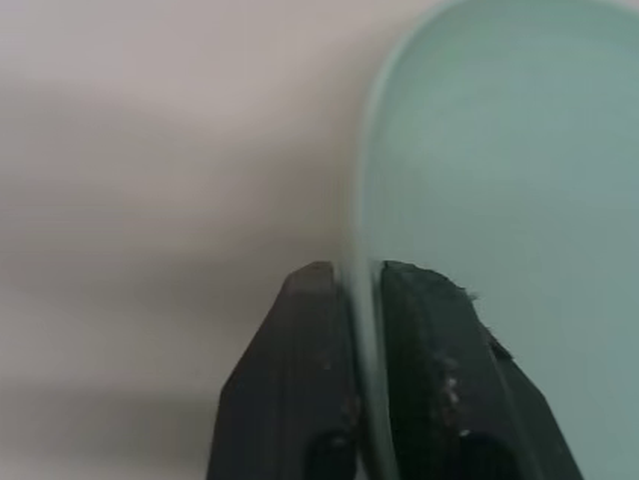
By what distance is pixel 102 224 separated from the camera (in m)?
0.11

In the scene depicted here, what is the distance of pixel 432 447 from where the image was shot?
0.06m

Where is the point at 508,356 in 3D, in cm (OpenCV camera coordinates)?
(2.3, 1.4, 7.3)

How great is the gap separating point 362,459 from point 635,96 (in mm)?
144

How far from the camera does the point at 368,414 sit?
0.07 metres

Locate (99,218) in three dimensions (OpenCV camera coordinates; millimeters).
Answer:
(-41, -4, 112)

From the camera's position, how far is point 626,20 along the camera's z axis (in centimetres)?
16.2

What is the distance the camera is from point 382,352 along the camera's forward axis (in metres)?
0.08

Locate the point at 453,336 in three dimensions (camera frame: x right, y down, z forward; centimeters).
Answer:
(1.6, 1.2, 7.2)

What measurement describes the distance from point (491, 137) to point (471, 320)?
0.07 meters

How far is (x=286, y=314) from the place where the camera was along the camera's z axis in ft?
0.25

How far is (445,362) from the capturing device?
0.224ft

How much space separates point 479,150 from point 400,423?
0.08 meters

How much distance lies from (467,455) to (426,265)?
0.06 metres

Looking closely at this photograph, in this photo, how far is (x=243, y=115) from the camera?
0.13m

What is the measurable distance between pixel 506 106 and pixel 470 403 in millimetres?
95

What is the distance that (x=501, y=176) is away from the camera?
0.439 feet
